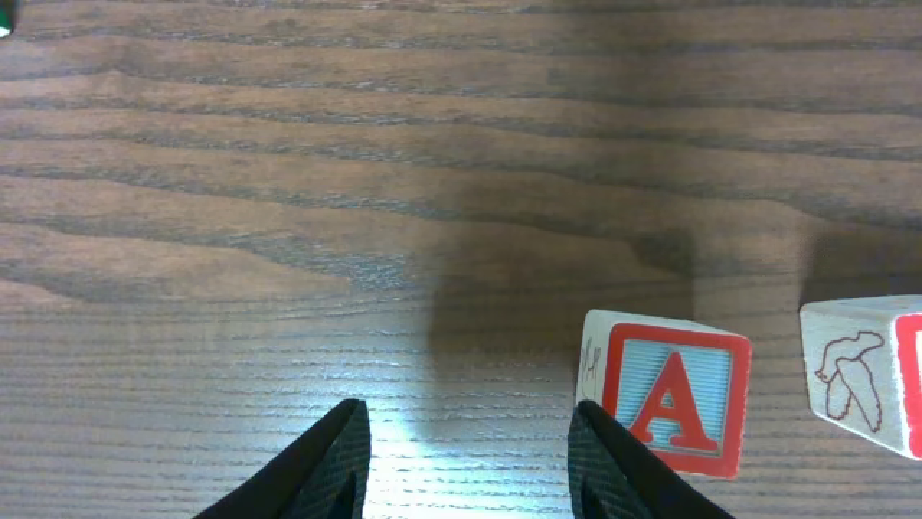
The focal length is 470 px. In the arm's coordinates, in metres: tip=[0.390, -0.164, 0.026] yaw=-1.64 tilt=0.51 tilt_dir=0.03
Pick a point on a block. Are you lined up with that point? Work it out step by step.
Block: at (859, 332)
Spot straight below the gripper: (468, 387)
Error right in the image: about 0.088 m
Error up in the image: about 0.019 m
Image right, in the arm's axes = (cos(yaw), sin(yaw)) = (cos(-1.64), sin(-1.64)) = (-0.069, -0.998)
Image up, in the arm's axes = (-sin(yaw), cos(yaw)) = (0.998, -0.069)
Move = error right * image right + error up * image up = 0.088 * (-0.069, -0.998) + 0.019 * (0.998, -0.069) = (0.013, -0.089) m
New position = tip + move = (0.390, -0.164) + (0.013, -0.089) = (0.403, -0.253) m
Distance to move = sqrt(0.013^2 + (-0.089)^2) = 0.090 m
Lined up (within 0.02 m)? 0.090 >= 0.02, so no
